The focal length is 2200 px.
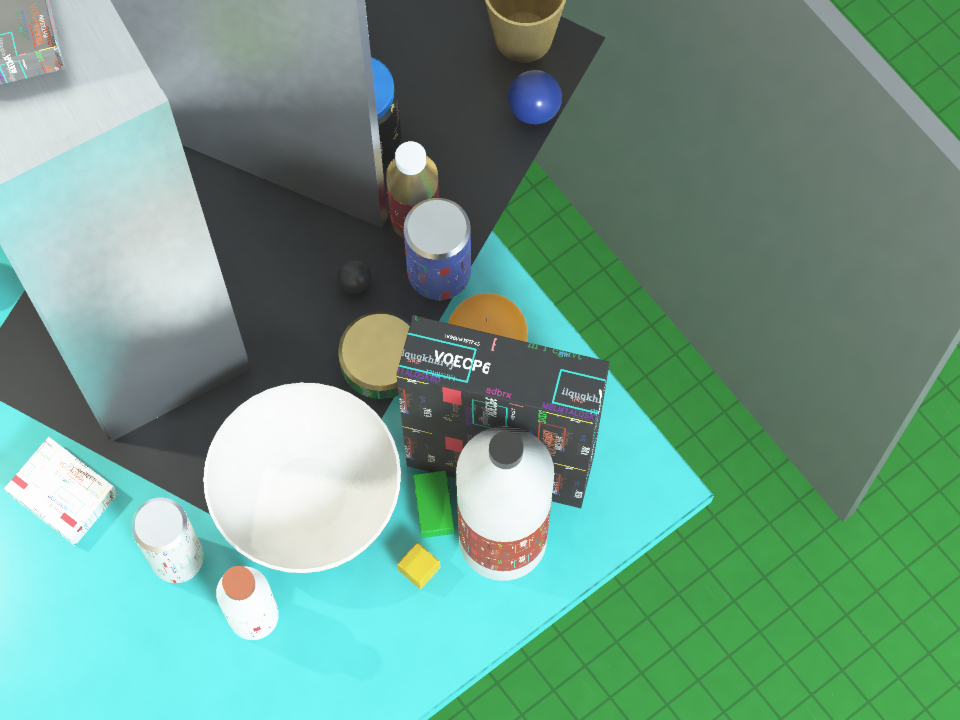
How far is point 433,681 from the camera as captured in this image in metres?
2.15

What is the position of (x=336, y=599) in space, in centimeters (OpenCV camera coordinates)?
(-14.2, 23.6, 217.5)

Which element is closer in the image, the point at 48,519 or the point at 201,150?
the point at 48,519

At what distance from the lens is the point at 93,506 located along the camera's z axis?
2175 mm

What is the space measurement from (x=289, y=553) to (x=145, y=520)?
170 mm

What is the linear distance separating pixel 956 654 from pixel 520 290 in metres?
1.07

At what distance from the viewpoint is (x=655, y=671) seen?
3.01 metres

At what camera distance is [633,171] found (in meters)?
2.91

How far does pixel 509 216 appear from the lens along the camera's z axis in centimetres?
323.0

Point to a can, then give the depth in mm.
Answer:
(167, 540), 2056 mm

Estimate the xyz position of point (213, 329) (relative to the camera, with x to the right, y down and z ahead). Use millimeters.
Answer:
(-255, -29, 2106)

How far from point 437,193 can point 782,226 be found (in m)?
0.53

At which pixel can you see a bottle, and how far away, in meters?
[247, 602], 2.052 meters

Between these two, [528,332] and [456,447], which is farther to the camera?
[528,332]

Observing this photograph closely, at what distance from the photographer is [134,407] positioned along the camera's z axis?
2177mm

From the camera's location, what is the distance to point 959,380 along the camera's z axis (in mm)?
3147

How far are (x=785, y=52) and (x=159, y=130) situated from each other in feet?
2.67

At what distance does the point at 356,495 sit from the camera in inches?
86.67
